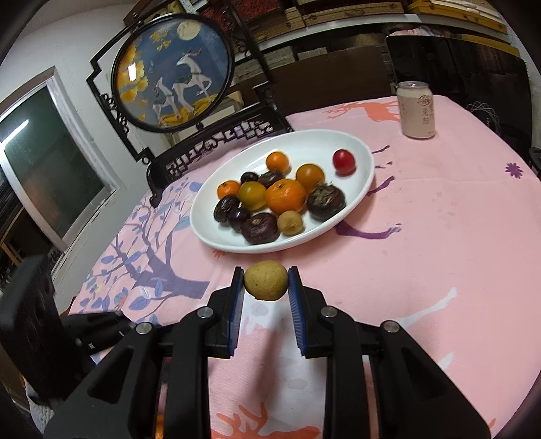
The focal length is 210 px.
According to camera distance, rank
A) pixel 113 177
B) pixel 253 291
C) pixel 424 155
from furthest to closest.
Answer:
pixel 113 177
pixel 424 155
pixel 253 291

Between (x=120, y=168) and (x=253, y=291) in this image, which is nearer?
(x=253, y=291)

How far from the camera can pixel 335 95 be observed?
0.903m

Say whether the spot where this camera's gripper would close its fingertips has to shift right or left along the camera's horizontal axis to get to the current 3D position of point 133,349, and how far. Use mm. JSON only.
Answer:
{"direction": "left", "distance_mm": 49}

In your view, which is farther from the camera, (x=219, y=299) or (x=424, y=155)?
(x=424, y=155)

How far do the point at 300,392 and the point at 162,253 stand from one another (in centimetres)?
27.3

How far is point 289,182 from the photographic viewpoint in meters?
0.225

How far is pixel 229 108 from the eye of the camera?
1.107 metres

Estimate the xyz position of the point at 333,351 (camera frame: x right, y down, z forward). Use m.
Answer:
(0.022, 0.044, 0.058)

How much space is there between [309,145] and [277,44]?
94.2 centimetres

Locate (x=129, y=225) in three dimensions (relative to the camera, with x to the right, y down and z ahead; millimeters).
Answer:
(-366, 12, 463)

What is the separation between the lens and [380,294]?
5.52 inches

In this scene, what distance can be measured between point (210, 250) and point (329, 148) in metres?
0.232

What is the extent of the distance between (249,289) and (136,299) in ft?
0.751

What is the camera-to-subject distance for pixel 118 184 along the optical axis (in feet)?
3.697

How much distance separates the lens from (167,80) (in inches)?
13.93

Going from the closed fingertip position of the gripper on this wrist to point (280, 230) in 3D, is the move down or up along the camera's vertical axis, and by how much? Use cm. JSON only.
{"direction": "up", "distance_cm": 2.7}

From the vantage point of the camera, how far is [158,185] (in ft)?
1.642

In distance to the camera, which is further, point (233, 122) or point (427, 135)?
point (233, 122)

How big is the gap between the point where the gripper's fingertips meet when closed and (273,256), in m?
0.085

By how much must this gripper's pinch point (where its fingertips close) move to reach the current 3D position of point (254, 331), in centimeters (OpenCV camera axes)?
(-1.3, 5.9, 3.3)

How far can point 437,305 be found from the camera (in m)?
0.108

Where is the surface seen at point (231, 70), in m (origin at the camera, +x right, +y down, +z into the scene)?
(-0.080, -0.335, 0.368)

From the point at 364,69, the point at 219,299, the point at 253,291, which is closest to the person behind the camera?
the point at 219,299

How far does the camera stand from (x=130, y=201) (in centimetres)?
118.6

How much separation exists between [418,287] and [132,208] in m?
1.499

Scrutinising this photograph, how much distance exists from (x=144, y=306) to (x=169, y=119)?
16.10 inches
